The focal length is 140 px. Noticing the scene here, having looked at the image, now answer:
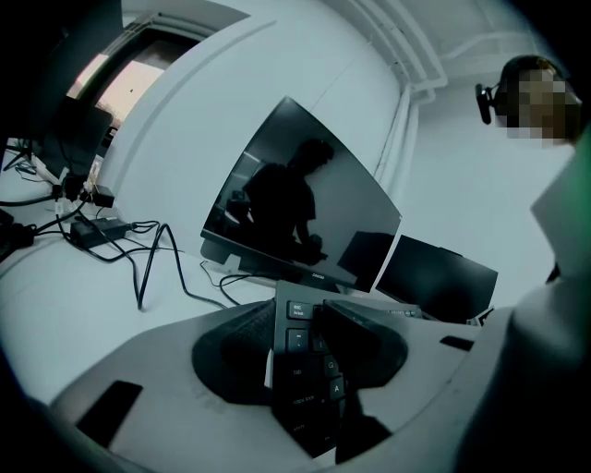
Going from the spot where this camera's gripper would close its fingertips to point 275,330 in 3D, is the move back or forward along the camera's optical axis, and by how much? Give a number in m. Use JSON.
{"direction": "back", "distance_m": 0.023}

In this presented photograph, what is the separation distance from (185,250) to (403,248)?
932mm

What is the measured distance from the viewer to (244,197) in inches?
10.33

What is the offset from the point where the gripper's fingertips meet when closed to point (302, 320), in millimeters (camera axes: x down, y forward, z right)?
(12, -13, -4)

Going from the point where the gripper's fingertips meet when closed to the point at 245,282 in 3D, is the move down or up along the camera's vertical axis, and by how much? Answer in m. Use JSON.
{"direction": "down", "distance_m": 0.080}

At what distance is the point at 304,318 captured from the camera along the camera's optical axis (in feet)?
0.32

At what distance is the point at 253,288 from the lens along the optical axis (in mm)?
360

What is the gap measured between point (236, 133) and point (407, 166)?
3.619ft

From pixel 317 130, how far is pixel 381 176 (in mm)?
592

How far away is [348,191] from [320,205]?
0.335ft

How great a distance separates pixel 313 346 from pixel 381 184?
2.720 ft

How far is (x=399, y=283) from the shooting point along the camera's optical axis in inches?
22.36

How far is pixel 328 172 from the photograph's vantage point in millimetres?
330

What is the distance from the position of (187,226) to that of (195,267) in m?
0.16

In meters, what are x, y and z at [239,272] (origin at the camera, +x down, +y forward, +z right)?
(0.111, 0.386, -0.171)

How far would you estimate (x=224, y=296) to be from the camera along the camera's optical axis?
0.27 metres

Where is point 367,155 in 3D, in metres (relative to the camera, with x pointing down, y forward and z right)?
(-0.464, 0.698, 0.403)

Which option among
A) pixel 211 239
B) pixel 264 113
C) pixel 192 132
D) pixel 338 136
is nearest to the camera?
pixel 211 239

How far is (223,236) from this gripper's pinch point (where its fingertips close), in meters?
0.22

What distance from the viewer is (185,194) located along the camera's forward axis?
0.36 m

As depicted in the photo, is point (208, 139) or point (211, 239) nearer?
point (211, 239)

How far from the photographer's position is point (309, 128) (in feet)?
0.94

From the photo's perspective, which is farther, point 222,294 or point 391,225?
point 391,225

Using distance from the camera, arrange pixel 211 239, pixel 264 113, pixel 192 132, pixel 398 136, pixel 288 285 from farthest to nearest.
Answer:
pixel 398 136
pixel 264 113
pixel 192 132
pixel 211 239
pixel 288 285

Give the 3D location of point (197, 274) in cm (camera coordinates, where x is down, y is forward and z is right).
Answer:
(9.3, 27.9, -23.6)

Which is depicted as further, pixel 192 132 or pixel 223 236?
pixel 192 132

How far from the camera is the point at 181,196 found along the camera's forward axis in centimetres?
35.9
